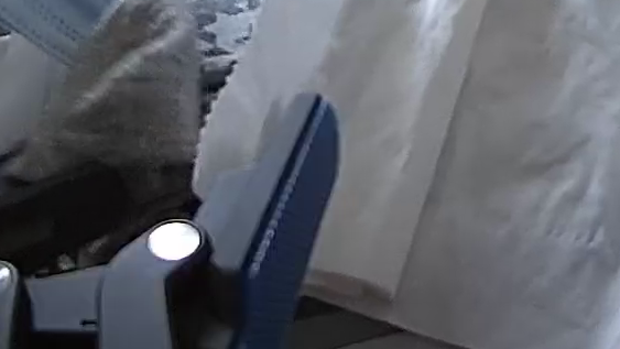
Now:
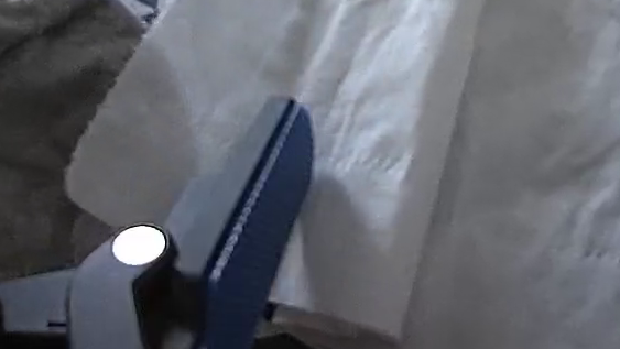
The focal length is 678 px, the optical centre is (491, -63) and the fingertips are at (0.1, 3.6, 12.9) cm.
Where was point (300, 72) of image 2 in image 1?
[330, 88]
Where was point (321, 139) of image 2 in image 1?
[344, 138]
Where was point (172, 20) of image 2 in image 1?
[228, 52]
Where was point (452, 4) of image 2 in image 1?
[449, 33]
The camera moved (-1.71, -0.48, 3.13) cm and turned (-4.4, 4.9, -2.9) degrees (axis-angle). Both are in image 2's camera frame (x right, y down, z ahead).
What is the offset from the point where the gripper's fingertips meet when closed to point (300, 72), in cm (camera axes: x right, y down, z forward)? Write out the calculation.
Same point in image 1: (330, 88)
Lens distortion: small
Corrected for the turn = (330, 88) rotated by (4.4, -4.9, 2.9) degrees = (264, 27)
Disparity in y = 27 - 72 = -45 px
Pixels from centre = 27 - (-63) = 90 px
Depth = (focal length × move down - pixels from centre × move ahead) / disparity = (678 × (-0.48) - 90 × 3.13) / (-45) = (-325.44 - 281.7) / (-45) = -607.14 / (-45) = 13.5 cm
Right of the camera ≈ -4.0 cm
Down from the camera ≈ 2.8 cm
From the fingertips = (right, down, depth) - fingertips = (-4.0, 2.8, 13.5) - (0.1, 3.6, 12.9) = (-4.1, -0.8, 0.6) cm
Would closing now pinch that exact spot? maybe
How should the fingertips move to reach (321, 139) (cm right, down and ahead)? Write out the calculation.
Same point in image 1: (344, 138)
Lens distortion: large, but it has little effect on this depth
Corrected for the turn = (344, 138) rotated by (4.4, -4.9, 2.9) degrees = (277, 77)
Disparity in y = 77 - 139 = -62 px
Pixels from centre = 77 - (-63) = 140 px
Depth = (focal length × move down - pixels from centre × move ahead) / disparity = (678 × (-0.48) - 140 × 3.13) / (-62) = (-325.44 - 438.2) / (-62) = -763.64 / (-62) = 12.3 cm
Right of the camera ≈ -3.3 cm
Down from the camera ≈ 3.9 cm
From the fingertips = (right, down, depth) - fingertips = (-3.3, 3.9, 12.3) - (0.1, 3.6, 12.9) = (-3.4, 0.3, -0.6) cm
Would closing now pinch that exact spot? maybe
